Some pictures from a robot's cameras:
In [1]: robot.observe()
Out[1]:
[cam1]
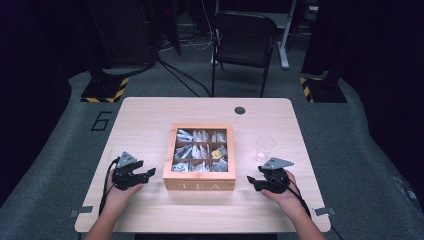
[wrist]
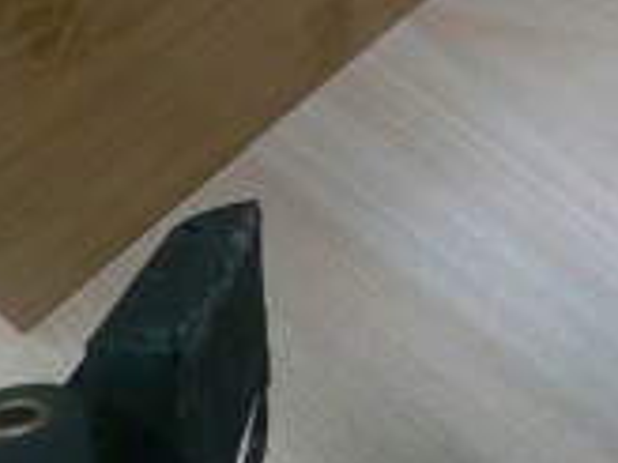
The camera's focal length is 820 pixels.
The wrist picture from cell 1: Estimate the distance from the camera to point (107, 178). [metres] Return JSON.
{"value_m": 0.147}
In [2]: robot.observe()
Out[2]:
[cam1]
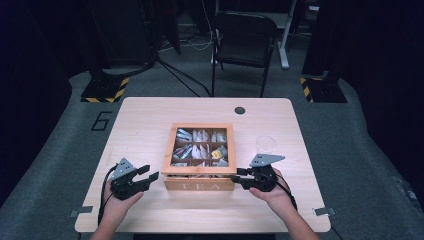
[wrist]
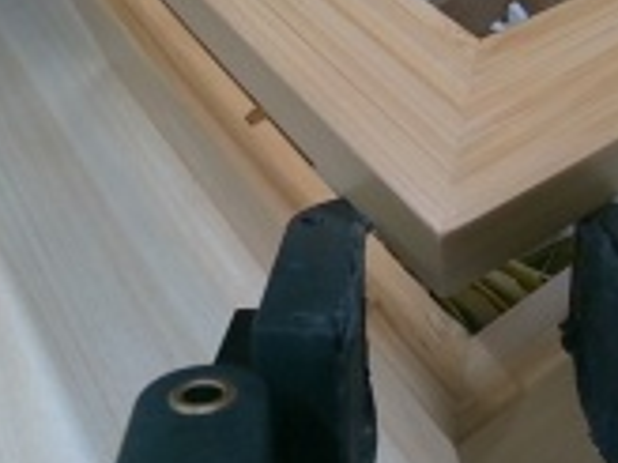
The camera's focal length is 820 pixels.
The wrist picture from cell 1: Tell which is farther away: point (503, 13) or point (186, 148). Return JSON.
{"value": "point (503, 13)"}
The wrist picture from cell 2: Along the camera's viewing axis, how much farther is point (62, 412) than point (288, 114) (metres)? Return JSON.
{"value_m": 0.123}
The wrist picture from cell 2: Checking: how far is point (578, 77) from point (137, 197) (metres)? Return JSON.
{"value_m": 0.198}
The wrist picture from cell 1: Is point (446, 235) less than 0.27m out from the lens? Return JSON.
{"value": true}
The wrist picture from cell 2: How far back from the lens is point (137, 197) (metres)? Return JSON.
{"value_m": 0.270}
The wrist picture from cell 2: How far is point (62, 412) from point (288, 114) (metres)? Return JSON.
{"value_m": 0.152}
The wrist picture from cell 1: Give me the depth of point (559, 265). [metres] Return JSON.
{"value_m": 0.152}
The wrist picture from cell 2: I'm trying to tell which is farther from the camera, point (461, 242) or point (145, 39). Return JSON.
{"value": "point (145, 39)"}
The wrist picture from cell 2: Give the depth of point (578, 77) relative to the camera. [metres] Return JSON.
{"value_m": 0.090}
